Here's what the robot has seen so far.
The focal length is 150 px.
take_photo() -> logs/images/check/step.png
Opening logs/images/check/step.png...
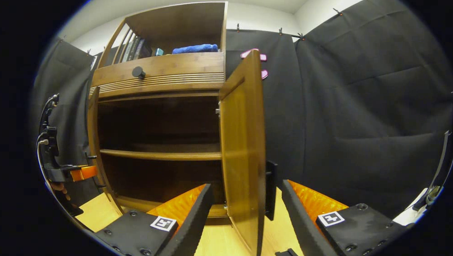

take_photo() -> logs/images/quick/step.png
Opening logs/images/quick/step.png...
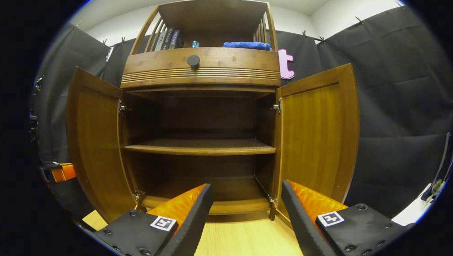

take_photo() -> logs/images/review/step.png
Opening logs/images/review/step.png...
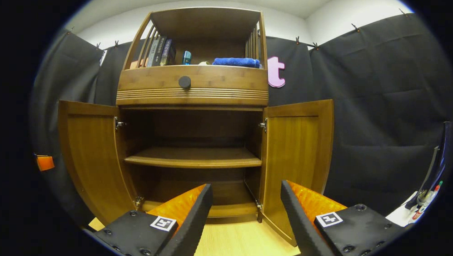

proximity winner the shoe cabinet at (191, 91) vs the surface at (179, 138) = The shoe cabinet at (191, 91).
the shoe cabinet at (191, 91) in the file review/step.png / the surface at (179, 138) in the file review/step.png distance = 50.4 centimeters.
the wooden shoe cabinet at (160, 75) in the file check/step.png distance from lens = 43.1 centimeters.
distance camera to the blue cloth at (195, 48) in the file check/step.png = 47.1 centimeters.
